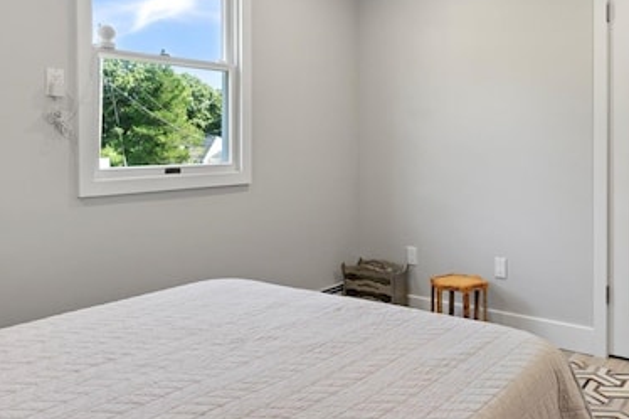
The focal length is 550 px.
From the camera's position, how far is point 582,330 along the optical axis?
9.86 ft

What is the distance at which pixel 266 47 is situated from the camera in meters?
3.28

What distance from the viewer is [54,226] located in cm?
251

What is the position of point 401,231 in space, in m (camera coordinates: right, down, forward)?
(0.61, 0.15, 3.79)

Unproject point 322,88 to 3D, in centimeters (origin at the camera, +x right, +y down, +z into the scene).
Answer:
(6, -82, 366)

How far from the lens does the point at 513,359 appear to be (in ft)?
4.65

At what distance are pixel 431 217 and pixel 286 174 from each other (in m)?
1.00

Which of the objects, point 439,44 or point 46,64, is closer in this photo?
point 46,64

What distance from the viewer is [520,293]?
10.6ft

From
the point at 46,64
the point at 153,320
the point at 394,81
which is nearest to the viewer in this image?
the point at 153,320

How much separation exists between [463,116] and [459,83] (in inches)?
8.6

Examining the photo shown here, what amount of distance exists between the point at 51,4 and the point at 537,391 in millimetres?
2361

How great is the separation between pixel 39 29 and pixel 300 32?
1.55 meters

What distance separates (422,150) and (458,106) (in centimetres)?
38

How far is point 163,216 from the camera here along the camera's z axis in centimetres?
289

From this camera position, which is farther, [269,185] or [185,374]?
[269,185]

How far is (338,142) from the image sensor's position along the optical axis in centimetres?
383

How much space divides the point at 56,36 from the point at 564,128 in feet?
8.46

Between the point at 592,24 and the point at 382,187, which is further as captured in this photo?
the point at 382,187

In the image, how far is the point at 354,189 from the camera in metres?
3.98

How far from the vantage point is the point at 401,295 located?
148 inches

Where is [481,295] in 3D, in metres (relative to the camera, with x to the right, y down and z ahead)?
(1.03, 0.52, 3.35)

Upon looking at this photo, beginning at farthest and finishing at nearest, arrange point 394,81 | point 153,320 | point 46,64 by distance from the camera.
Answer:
1. point 394,81
2. point 46,64
3. point 153,320
